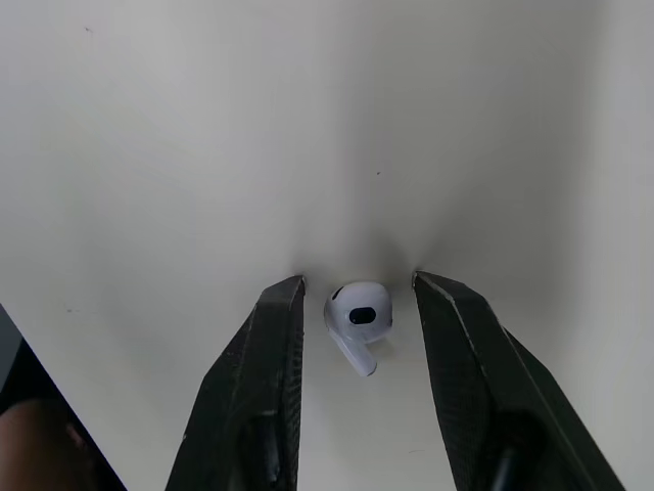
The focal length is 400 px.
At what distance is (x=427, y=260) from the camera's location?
10.0cm

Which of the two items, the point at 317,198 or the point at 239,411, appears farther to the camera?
the point at 317,198

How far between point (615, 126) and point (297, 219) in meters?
0.073

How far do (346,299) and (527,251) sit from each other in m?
0.047

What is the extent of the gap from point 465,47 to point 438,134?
17mm

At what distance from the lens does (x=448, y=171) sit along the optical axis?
0.294ft

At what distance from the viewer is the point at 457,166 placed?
0.089 meters

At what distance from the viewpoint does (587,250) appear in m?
0.099

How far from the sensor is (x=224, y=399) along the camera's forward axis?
0.205 feet

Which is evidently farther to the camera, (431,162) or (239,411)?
(431,162)

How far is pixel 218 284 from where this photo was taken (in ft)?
0.336

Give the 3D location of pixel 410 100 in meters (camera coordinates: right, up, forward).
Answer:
(0.017, 0.030, 0.082)

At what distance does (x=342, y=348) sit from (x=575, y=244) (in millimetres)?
64

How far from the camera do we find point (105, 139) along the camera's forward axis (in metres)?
0.085

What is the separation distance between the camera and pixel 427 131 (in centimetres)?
8.5

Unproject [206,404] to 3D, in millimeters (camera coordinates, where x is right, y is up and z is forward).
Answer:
(-19, -25, 62)

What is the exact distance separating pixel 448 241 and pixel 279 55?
0.057m

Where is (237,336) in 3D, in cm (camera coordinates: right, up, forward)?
(-1.6, -1.6, 7.2)

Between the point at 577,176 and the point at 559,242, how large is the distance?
0.66 inches

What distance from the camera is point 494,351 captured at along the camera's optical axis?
0.066 meters

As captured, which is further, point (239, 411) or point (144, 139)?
point (144, 139)
